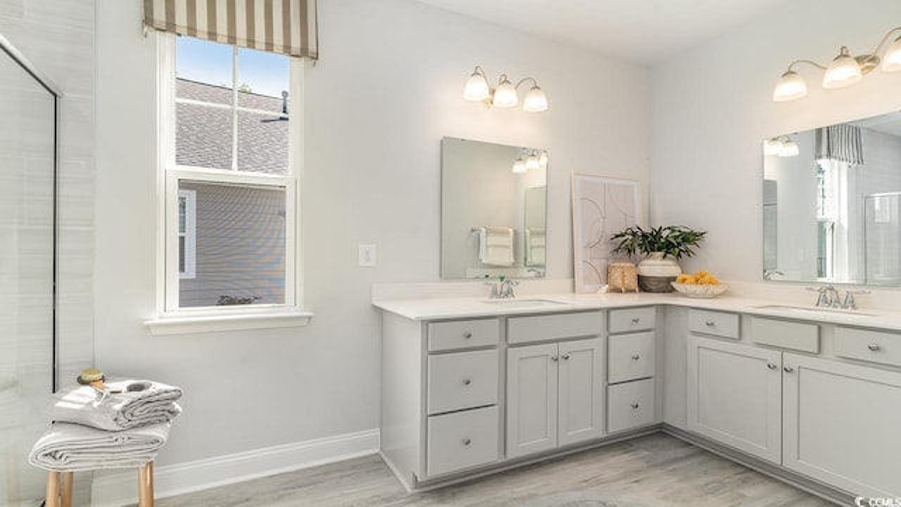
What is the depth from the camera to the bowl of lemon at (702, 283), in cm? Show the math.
Edge pixels: (671, 284), (725, 284)
Physical size across the line of sight ≈ 34.4 cm
Apparent size = 725 − 671 = 54 px
Focal length ≈ 460 px
Depth = focal length × physical size ÷ apparent size = 460 × 34.4 ÷ 54 = 293.0 cm
